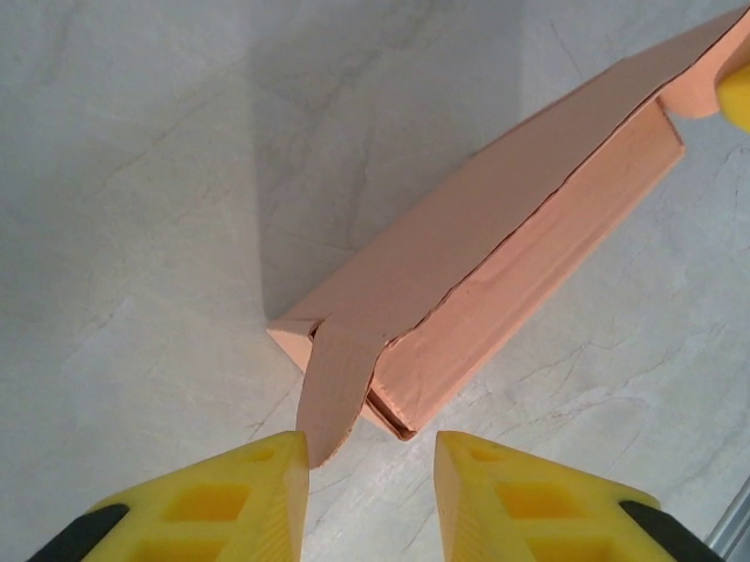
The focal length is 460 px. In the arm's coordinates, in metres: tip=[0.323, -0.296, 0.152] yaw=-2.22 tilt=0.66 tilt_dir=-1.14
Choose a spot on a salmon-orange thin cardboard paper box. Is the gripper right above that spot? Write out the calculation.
Salmon-orange thin cardboard paper box: at (407, 360)
Going straight down, the gripper lands at: (274, 391)
Offset right in the image ≈ 0.020 m
Offset up in the image ≈ 0.017 m
Image right, in the arm's axes = (cos(yaw), sin(yaw)) = (cos(-2.22), sin(-2.22)) = (-0.605, -0.797)
Image up, in the arm's axes = (-sin(yaw), cos(yaw)) = (0.797, -0.605)
Move = offset right * image right + offset up * image up = 0.020 * (-0.605, -0.797) + 0.017 * (0.797, -0.605) = (0.001, -0.026) m
New position = tip + move = (0.323, -0.296) + (0.001, -0.026) = (0.324, -0.322) m
Length of the move = sqrt(0.001^2 + (-0.026)^2) = 0.026 m
Lined up (within 0.02 m)? 0.026 >= 0.02, so no
